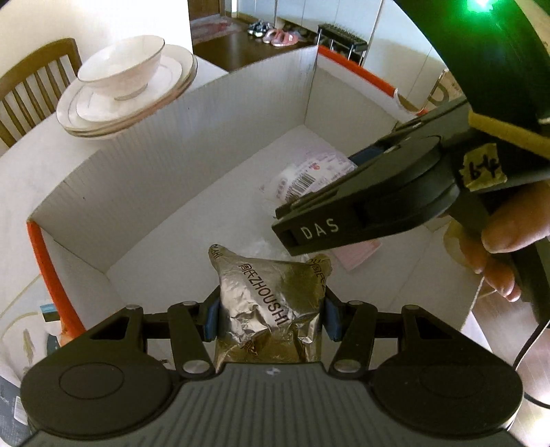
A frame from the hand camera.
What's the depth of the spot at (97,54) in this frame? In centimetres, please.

Roughly 22.1 cm.

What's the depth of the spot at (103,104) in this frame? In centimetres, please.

Roughly 25.4 cm.

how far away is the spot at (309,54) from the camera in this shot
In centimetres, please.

Roughly 20.2 cm.

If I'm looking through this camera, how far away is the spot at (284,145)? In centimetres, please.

Roughly 27.7 cm.

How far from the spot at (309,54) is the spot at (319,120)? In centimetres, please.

Roughly 8.3 cm.

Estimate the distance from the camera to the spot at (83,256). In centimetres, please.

Roughly 16.6 cm.

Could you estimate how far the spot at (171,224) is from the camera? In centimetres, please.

Roughly 22.7 cm.

